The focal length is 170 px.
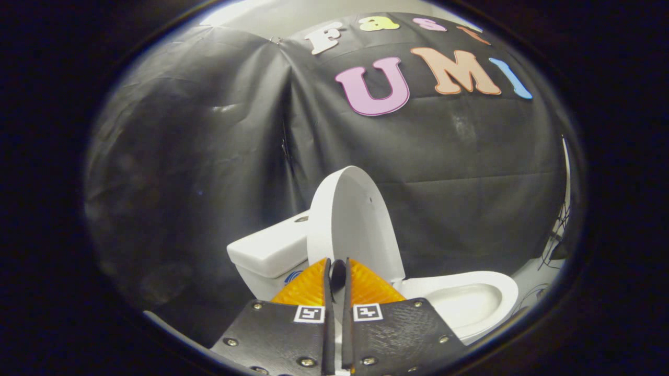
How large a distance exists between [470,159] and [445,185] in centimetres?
15.7

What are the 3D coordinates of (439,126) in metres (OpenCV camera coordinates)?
(0.372, -0.293, 0.511)

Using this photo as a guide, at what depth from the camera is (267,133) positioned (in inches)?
26.04

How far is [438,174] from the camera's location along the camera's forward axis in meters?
0.551

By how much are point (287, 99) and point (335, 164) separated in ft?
1.605

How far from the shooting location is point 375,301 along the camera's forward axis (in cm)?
7.4

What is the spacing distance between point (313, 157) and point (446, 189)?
0.575 m

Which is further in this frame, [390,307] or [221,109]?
[221,109]

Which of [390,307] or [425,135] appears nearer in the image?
[390,307]

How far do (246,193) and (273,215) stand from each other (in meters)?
0.157

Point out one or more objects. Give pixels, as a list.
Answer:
- tank (269, 251)

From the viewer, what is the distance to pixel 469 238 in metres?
0.525

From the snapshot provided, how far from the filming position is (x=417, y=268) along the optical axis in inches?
25.24

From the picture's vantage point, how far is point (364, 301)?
7.5cm

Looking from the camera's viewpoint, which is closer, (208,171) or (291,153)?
(208,171)

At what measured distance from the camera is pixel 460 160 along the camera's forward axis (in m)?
0.503

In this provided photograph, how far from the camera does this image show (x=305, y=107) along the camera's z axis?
733mm

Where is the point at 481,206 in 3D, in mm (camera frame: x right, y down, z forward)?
(541, 49, 487)
